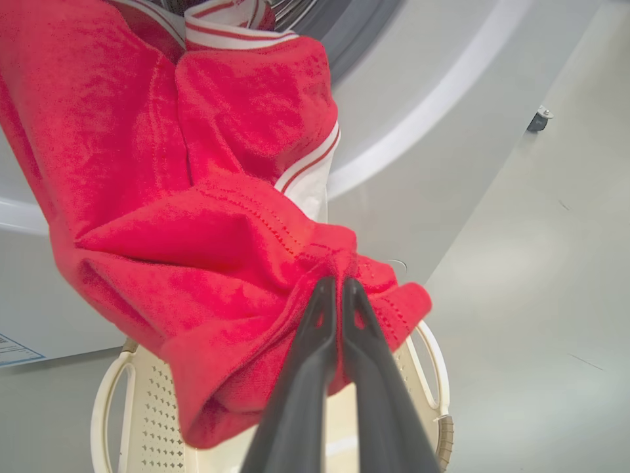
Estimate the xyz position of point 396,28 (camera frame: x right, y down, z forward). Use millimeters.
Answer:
(50, -126, 195)

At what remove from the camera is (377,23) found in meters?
0.190

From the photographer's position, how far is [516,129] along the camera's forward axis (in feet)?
0.853

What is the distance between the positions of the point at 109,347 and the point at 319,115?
37.4 centimetres

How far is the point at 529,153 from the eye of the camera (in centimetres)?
80.8

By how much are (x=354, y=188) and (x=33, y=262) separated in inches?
10.13

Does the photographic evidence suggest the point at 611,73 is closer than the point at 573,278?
No

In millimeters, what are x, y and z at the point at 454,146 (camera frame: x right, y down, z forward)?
(115, -73, 259)

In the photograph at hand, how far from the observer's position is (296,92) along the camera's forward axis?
18.9cm

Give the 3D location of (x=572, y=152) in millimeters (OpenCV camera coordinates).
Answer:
(711, -234, 832)

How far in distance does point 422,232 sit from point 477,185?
0.075m

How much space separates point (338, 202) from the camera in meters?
0.279

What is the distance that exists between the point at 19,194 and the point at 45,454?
0.990ft

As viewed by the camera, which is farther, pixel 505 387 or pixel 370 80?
pixel 505 387

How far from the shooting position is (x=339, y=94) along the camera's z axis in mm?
221

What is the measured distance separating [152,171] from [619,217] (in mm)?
940

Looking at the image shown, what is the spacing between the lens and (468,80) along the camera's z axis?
0.216 metres

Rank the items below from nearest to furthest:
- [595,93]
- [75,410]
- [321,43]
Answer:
[321,43], [75,410], [595,93]

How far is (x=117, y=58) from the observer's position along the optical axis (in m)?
0.164

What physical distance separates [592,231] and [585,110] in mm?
627

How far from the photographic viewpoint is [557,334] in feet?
1.568

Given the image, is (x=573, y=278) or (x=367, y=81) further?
(x=573, y=278)

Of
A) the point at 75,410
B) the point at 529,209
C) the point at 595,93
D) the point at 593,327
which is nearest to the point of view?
the point at 75,410
